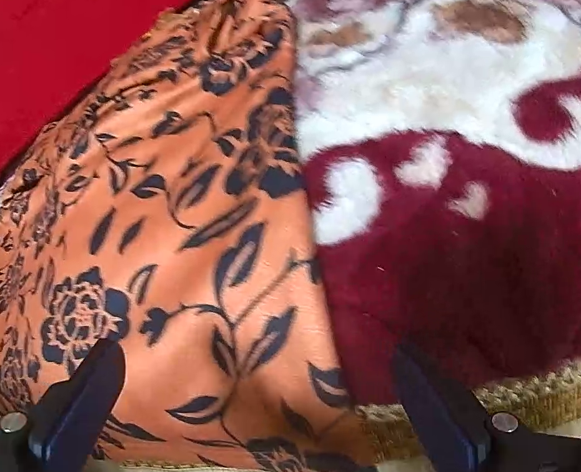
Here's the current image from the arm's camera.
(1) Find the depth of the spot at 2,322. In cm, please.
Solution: 27.9
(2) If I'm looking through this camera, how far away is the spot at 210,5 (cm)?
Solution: 34.2
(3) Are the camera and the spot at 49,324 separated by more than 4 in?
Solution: yep
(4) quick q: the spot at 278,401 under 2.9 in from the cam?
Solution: nope
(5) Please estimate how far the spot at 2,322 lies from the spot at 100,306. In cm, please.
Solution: 18.5
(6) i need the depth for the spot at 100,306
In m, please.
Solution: 0.196
